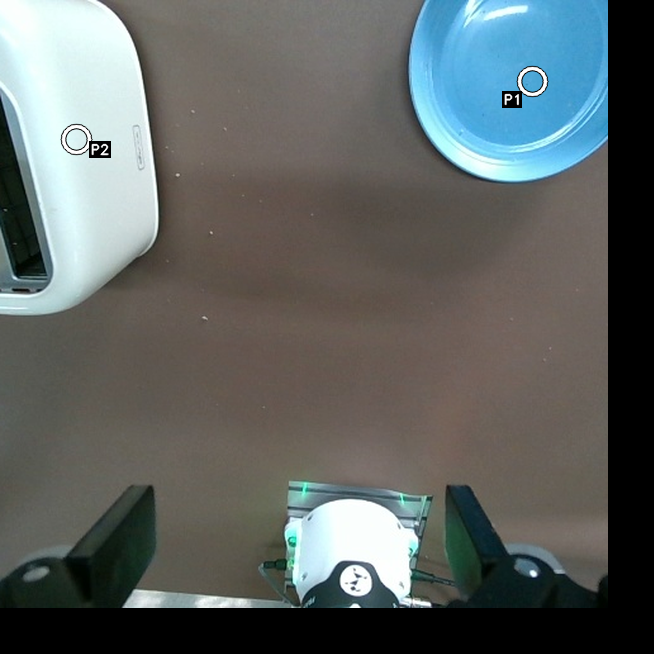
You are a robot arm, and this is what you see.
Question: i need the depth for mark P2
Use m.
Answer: 0.331 metres from the camera.

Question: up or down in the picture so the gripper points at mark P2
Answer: Looks like up.

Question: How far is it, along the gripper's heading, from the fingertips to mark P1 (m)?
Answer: Mark P1 is 0.286 metres ahead.

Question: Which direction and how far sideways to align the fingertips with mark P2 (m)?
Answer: Should be 0.165 metres left.

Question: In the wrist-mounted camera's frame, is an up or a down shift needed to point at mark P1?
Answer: Up, in its own frame.

